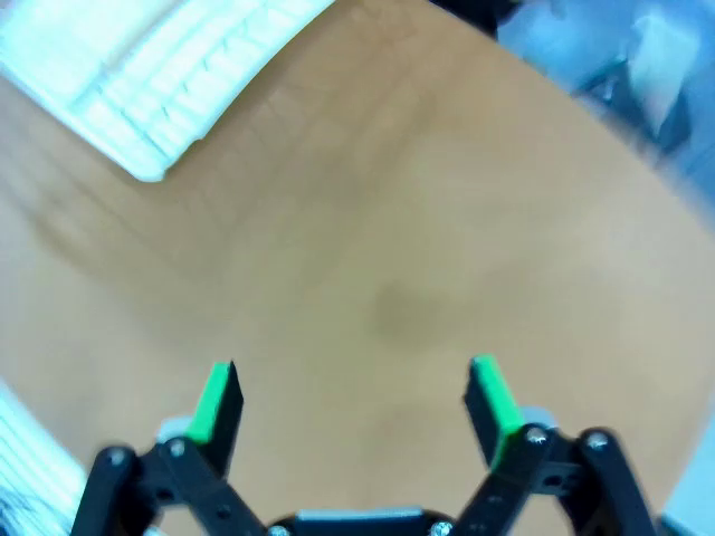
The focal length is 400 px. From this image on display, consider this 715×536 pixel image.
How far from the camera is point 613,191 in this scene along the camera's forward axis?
1.123ft

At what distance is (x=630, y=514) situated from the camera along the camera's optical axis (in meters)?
0.07

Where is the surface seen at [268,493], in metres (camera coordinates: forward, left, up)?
(0.315, 0.078, -0.192)

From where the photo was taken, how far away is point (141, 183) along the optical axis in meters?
0.34

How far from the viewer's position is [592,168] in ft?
1.13

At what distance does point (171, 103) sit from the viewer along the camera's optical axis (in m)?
0.35

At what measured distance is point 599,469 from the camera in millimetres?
80

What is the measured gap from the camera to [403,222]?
0.34 meters

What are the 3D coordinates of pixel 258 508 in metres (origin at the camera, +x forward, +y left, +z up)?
(0.315, 0.089, -0.210)

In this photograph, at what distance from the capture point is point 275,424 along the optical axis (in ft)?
1.05

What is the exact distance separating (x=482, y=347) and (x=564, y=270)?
10.5 centimetres

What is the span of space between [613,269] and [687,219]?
0.446 ft

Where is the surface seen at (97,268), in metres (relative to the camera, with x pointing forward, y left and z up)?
(0.337, 0.253, 0.006)

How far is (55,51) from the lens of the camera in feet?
1.19

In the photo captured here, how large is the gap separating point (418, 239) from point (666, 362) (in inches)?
11.41

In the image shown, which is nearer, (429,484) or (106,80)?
(429,484)

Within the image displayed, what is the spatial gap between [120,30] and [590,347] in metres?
0.62

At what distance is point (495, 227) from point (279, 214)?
187mm

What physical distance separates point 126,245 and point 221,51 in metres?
0.22
